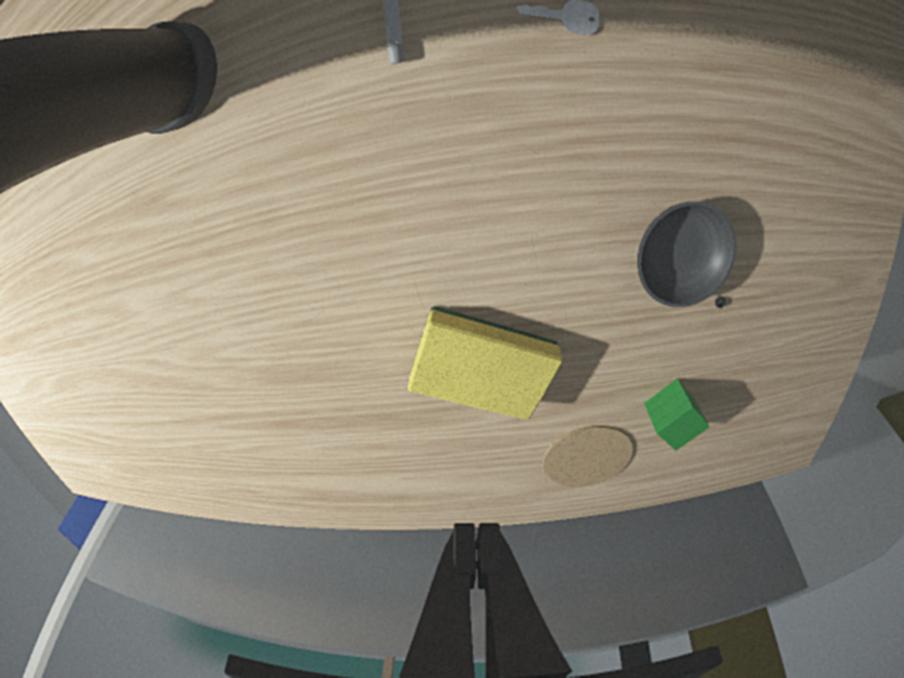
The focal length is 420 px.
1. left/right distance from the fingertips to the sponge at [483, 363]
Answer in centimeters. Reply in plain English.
The off-center distance of the sponge at [483, 363] from the gripper centerline is 1.7 cm right.
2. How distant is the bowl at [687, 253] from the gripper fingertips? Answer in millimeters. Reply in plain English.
From the end effector fingertips to the bowl at [687, 253] it is 277 mm.
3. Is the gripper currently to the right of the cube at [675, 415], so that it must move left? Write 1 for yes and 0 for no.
0
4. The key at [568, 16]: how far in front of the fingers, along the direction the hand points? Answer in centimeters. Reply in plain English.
Only counting the approach direction, the key at [568, 16] is forward of the fingertip plane by 21.5 cm.
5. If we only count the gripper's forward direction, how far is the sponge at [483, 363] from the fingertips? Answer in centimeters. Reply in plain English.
For the fingertips to be even with the sponge at [483, 363], the arm must advance 19.8 cm.
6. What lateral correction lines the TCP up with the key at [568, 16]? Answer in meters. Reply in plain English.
Measured left/right from the fingertips, the key at [568, 16] sits 0.066 m right.
